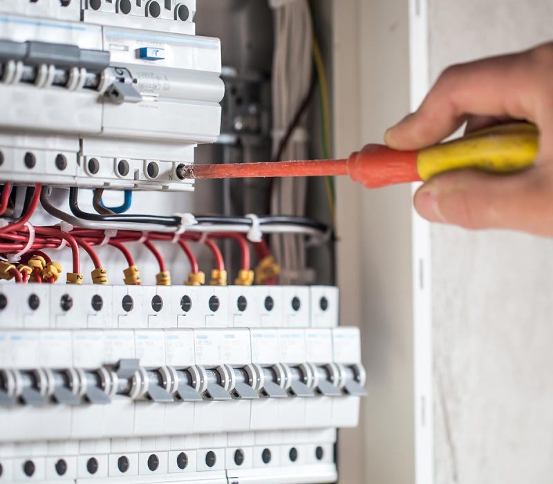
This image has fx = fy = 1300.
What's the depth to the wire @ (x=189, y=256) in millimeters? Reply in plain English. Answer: The depth is 944 mm.
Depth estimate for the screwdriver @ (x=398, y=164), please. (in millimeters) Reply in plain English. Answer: 652 mm, roughly.
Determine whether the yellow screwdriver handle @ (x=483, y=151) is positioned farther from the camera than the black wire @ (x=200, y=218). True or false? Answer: false
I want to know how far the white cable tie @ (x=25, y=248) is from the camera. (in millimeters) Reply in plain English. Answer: The camera is 873 mm from the white cable tie @ (x=25, y=248).
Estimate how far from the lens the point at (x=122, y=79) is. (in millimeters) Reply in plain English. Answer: It's 818 mm away.
